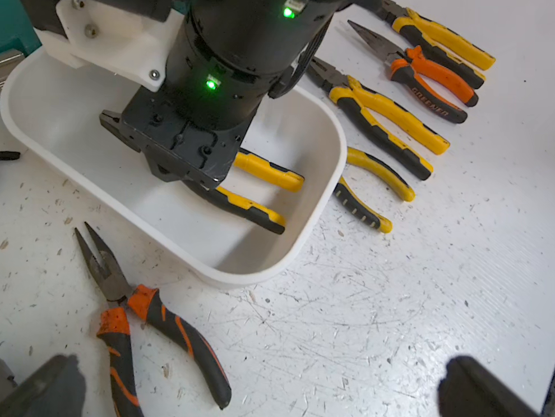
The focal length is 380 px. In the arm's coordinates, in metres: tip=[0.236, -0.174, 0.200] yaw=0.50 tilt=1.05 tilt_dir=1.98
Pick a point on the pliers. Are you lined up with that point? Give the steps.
Pliers: at (356, 99)
Spot straight below the gripper: (225, 401)
Offset right in the picture: about 0.121 m
Offset up in the picture: about 0.249 m
Picture right, in the arm's axes = (cos(yaw), sin(yaw)) = (cos(0.50), sin(0.50)) = (0.878, 0.479)
Picture up, in the arm's axes = (-sin(yaw), cos(yaw)) = (-0.479, 0.878)
Move = offset right * picture right + offset up * picture up = 0.121 * (0.878, 0.479) + 0.249 * (-0.479, 0.878) = (-0.013, 0.277) m
Goal = tip + move = (0.236, -0.174) + (-0.013, 0.277) = (0.223, 0.103) m
Length of the move = sqrt((-0.013)^2 + 0.277^2) = 0.277 m
Lined up (within 0.02 m)? 0.277 >= 0.02, so no
